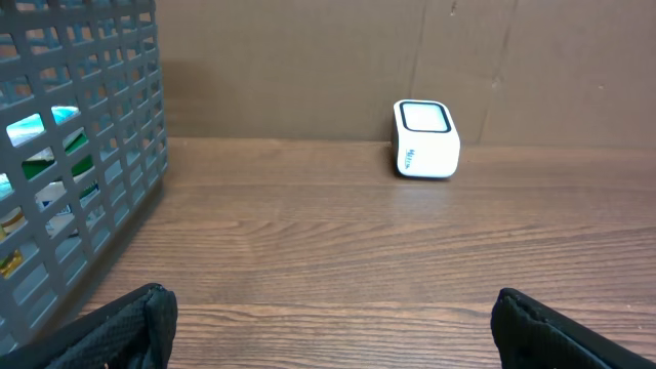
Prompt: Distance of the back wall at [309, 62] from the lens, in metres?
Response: 0.561 metres

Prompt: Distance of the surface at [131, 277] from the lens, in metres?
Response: 0.314 metres

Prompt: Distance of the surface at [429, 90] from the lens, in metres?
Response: 0.585 metres

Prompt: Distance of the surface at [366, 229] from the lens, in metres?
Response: 0.395 metres

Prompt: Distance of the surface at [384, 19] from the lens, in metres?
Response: 0.530 metres

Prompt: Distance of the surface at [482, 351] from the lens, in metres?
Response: 0.264 metres

